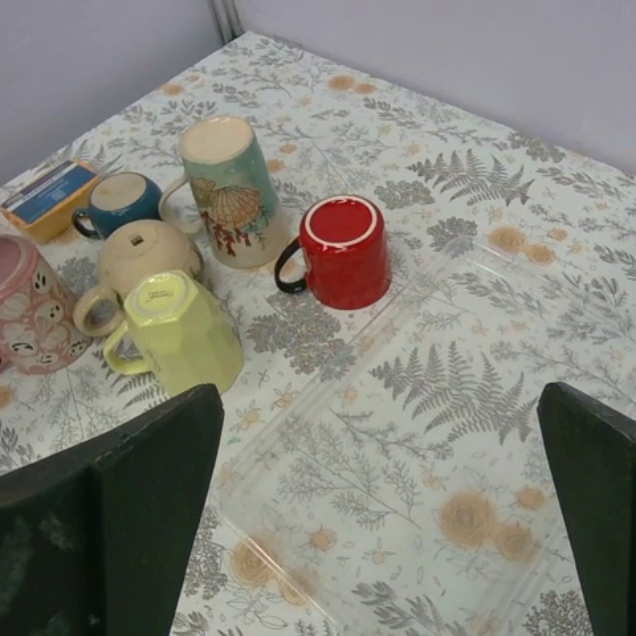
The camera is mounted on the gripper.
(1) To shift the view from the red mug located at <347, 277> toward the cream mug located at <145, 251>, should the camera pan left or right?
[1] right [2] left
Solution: [2]
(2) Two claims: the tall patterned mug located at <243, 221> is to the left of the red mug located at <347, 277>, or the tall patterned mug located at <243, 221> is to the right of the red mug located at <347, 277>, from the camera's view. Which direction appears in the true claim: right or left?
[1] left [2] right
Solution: [1]
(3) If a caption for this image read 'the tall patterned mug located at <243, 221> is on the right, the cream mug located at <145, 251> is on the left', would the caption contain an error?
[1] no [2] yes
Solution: [1]
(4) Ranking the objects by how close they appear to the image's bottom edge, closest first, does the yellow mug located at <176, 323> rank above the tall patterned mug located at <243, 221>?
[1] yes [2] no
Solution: [1]
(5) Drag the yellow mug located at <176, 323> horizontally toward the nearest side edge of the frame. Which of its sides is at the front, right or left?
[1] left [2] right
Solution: [1]
